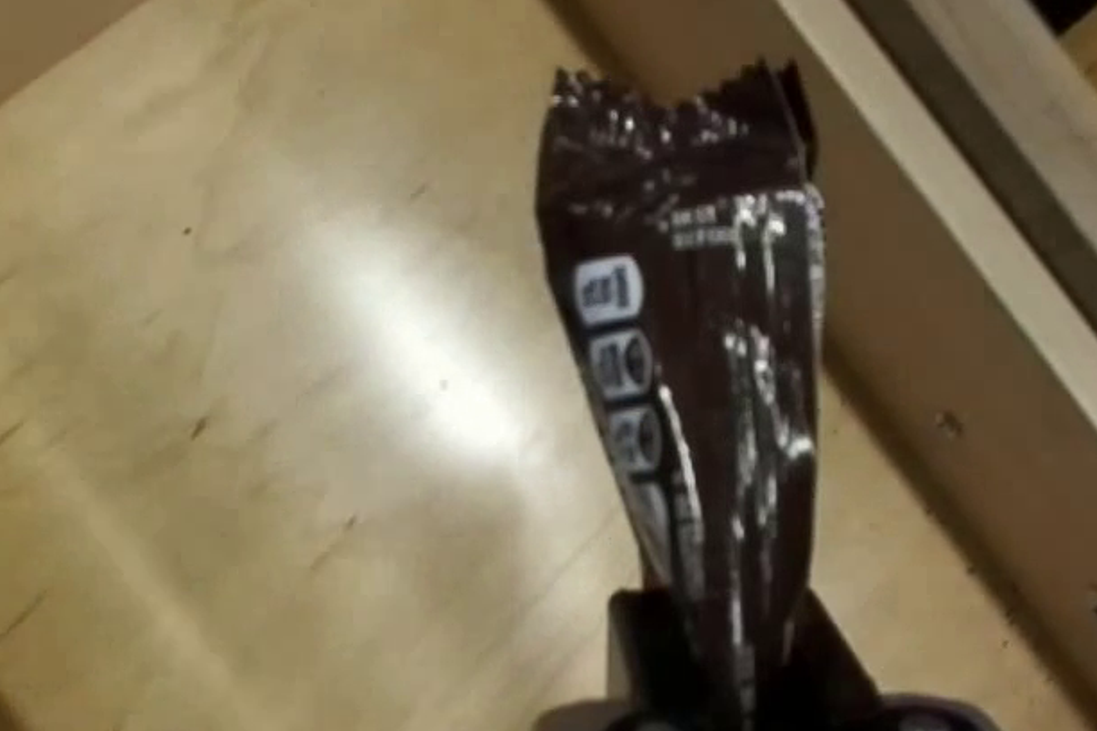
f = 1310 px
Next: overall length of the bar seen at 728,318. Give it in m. Looks like 0.064 meters.
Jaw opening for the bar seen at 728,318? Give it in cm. Around 2.5 centimeters across.
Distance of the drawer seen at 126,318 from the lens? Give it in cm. Its depth is about 35.6 centimeters.
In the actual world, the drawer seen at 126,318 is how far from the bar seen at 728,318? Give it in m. roughly 0.247 meters
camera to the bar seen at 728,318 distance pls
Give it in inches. The camera is 5.7 inches from the bar seen at 728,318.
